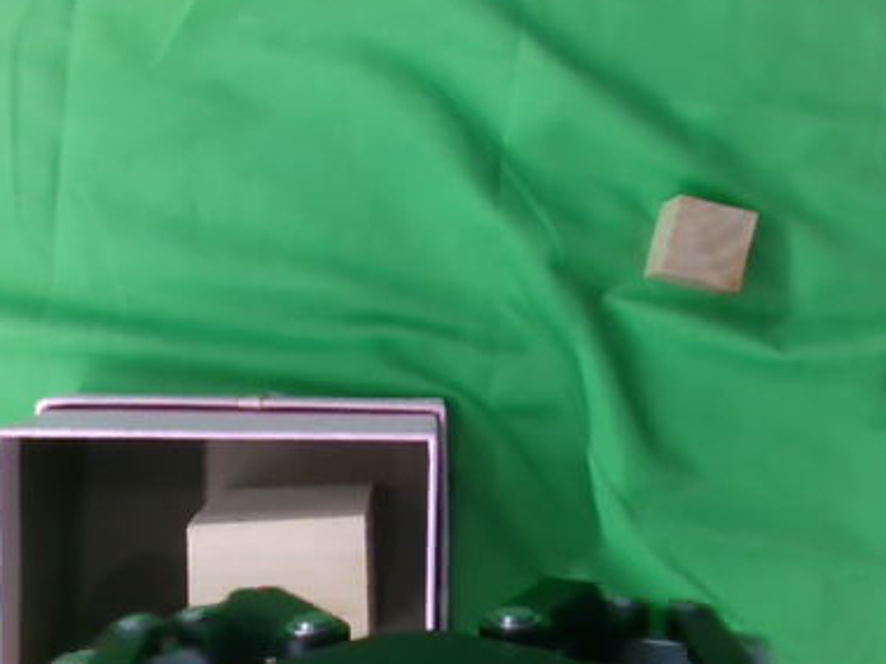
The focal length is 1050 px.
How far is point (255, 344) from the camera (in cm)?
42.3
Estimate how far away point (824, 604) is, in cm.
42.4
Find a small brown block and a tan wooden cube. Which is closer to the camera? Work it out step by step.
Small brown block: pixel (702, 234), depth ≈ 39.9 cm
Tan wooden cube: pixel (272, 536), depth ≈ 35.9 cm
Depths: 35.9 < 39.9
Answer: tan wooden cube
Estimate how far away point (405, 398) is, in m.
0.422
